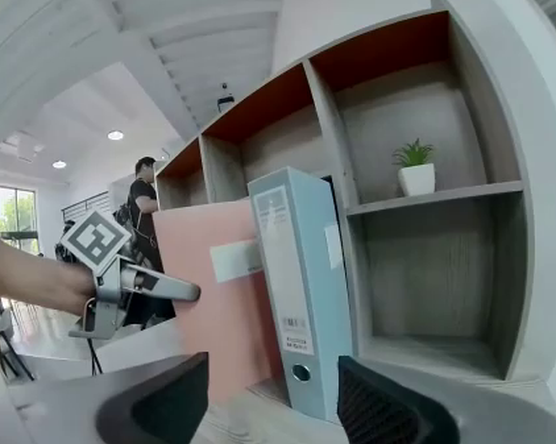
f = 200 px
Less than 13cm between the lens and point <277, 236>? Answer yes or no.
no
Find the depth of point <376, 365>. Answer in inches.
2.5in
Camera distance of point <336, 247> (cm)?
27.3cm
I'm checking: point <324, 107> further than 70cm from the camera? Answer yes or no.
no
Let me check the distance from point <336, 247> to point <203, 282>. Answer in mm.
199mm
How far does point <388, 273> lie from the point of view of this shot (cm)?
36.8cm
